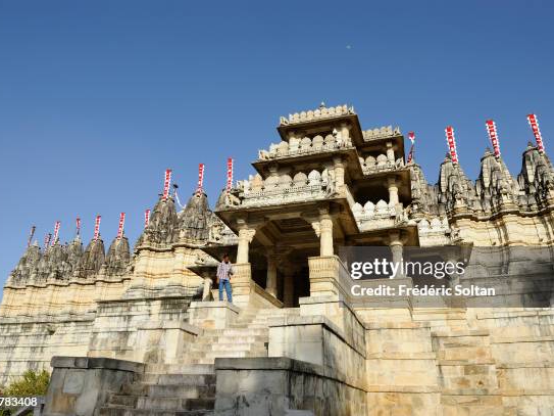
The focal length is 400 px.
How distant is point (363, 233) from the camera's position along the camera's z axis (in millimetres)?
19815

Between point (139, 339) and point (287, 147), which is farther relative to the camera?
point (287, 147)

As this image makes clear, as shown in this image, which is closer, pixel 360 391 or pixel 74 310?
pixel 360 391

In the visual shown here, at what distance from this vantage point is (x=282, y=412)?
22.2ft

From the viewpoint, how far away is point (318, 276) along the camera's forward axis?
1503 cm

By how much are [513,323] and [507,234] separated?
460 inches

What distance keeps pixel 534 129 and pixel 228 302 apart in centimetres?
3620

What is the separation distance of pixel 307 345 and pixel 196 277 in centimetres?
2738

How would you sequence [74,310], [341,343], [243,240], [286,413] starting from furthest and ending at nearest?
[74,310] → [243,240] → [341,343] → [286,413]

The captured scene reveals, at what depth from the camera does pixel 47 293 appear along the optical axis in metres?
49.2

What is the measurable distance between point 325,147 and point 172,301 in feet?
59.4

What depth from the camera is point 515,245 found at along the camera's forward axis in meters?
29.9

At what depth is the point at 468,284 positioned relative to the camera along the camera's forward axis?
2735cm

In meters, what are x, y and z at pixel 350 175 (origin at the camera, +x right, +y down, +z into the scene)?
(4.29, -1.91, 23.19)

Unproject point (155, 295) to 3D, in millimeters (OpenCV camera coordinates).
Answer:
(-10072, 7280, 33242)

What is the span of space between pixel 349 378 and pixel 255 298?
7.10 metres

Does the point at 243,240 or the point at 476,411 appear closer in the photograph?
the point at 476,411

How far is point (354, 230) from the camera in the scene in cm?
1943

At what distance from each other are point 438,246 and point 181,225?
24.2 meters

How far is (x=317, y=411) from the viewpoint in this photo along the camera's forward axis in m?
8.00

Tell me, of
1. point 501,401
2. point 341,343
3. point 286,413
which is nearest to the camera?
point 286,413

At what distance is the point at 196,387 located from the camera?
876 centimetres

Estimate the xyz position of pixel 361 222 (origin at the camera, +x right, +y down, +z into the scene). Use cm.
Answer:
(430, 72, 2018)
